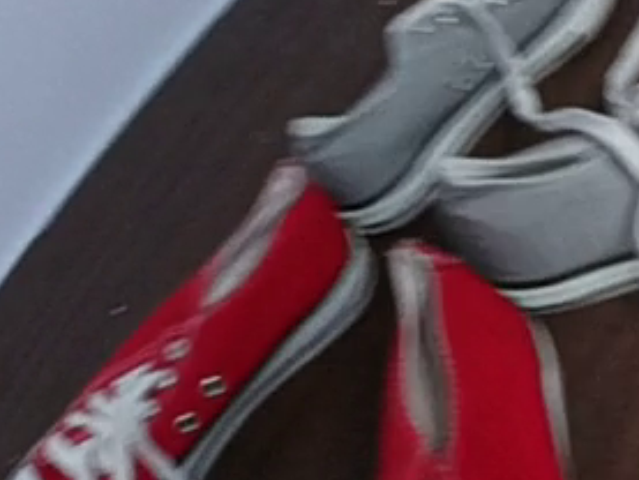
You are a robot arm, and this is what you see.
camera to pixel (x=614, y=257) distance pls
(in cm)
30.7 cm
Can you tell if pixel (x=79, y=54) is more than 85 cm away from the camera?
no
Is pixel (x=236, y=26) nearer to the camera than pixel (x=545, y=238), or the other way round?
pixel (x=545, y=238)
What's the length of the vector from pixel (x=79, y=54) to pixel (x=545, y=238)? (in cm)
41.4 cm
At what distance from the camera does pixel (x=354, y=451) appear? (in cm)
33.9 cm
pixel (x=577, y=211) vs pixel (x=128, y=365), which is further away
pixel (x=128, y=365)
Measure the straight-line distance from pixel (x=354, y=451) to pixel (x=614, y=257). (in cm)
14.3 cm
